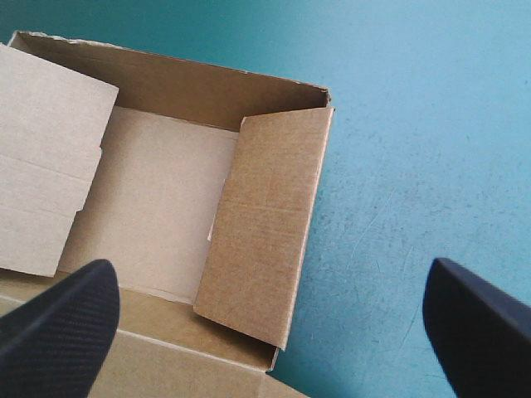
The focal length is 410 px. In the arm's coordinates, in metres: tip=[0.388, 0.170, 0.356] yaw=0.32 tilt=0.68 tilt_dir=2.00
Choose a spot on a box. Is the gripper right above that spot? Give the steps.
Box: pixel (194, 195)
Where the gripper would land: (285, 301)
Offset right in the picture ≈ -0.096 m
Offset up in the picture ≈ 0.104 m
Picture right, in the arm's axes = (cos(yaw), sin(yaw)) = (cos(0.32), sin(0.32)) = (0.949, 0.315)
Picture up, in the arm's axes = (-sin(yaw), cos(yaw)) = (-0.315, 0.949)
Move = offset right · picture right + offset up · picture up = -0.096 · (0.949, 0.315) + 0.104 · (-0.315, 0.949) = (-0.124, 0.068) m
New position = tip + move = (0.388, 0.170) + (-0.124, 0.068) = (0.264, 0.238) m
Distance to move = √((-0.124)² + 0.068²) = 0.141 m
Lined up (within 0.02 m)? 0.141 ≥ 0.02, so no
